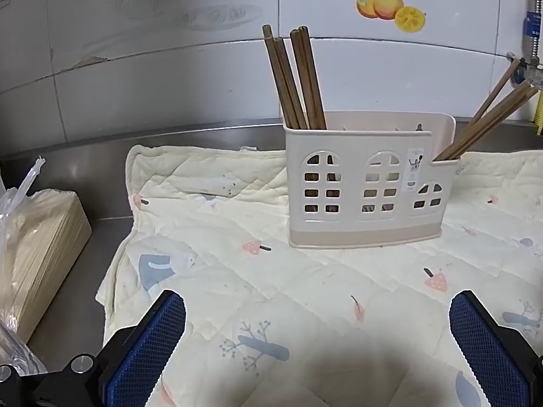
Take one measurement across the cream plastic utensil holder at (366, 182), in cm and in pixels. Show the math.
True span ≈ 15.4 cm
Edges: (370, 112), (375, 245)
Apparent span = √((375 − 370)² + (245 − 112)²) = 133 px
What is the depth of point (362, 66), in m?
0.412
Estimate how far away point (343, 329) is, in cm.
28.0
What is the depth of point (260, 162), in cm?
40.3
